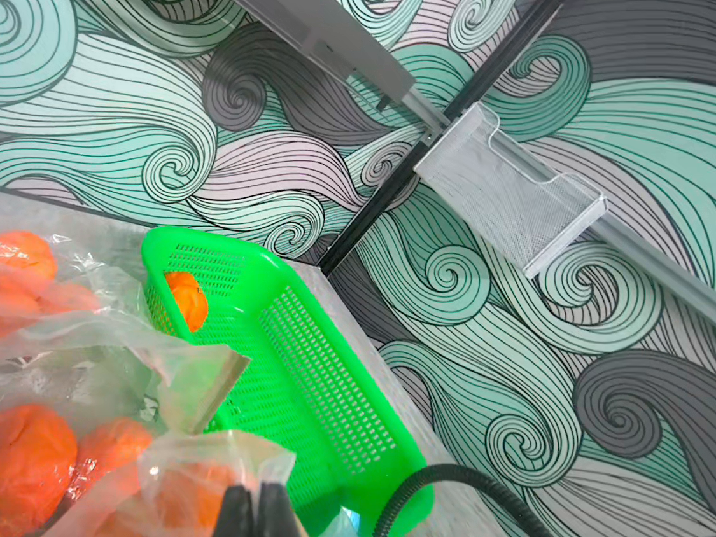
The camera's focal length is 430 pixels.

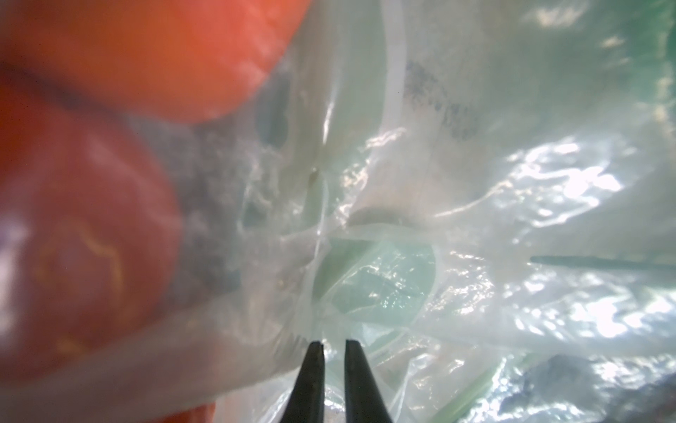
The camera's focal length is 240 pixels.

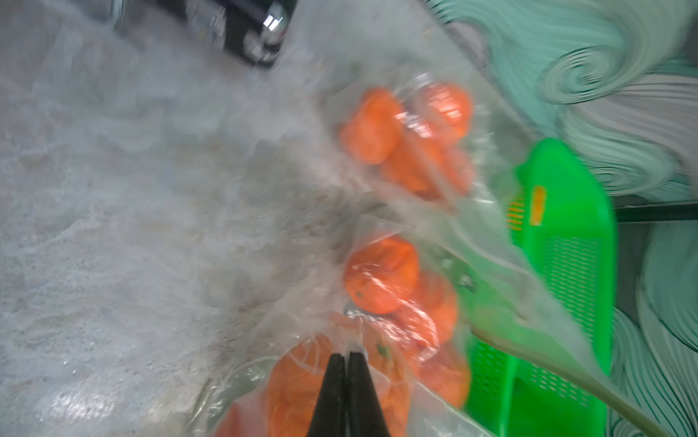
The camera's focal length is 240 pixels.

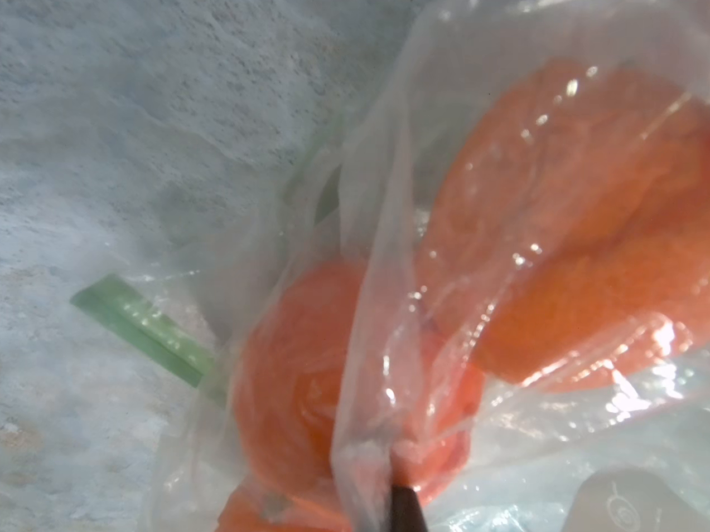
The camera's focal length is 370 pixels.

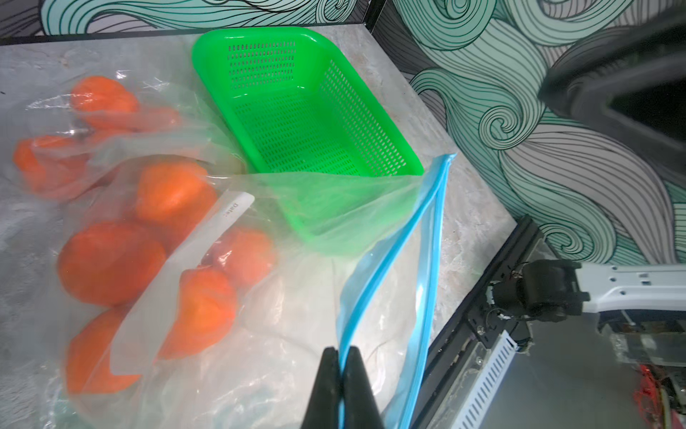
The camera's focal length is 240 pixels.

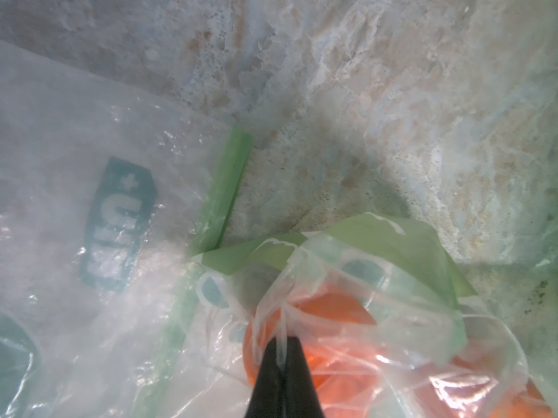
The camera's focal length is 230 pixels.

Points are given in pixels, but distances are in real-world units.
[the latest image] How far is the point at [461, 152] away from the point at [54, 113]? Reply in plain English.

Approximately 0.214 meters.

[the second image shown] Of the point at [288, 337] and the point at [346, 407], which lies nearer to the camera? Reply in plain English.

The point at [346, 407] is nearer.

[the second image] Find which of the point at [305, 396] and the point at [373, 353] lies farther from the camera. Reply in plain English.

It's the point at [373, 353].

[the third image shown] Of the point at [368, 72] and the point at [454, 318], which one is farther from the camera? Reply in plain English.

The point at [368, 72] sits farther back.

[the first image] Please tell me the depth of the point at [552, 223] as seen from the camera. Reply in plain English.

The depth is 0.766 meters.

